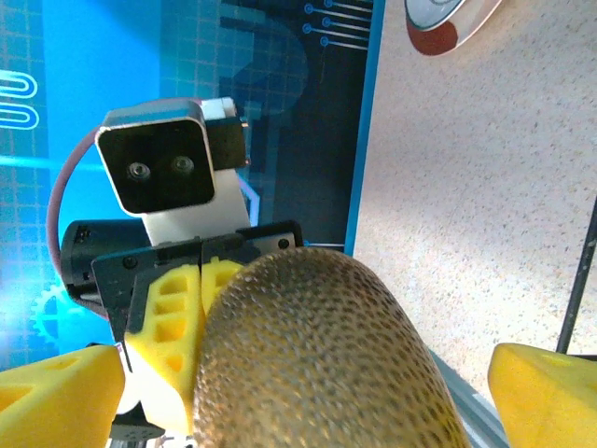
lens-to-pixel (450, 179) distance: 47.9 centimeters
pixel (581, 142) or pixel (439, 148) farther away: pixel (439, 148)
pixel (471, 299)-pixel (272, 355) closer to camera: pixel (272, 355)
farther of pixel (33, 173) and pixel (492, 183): pixel (33, 173)
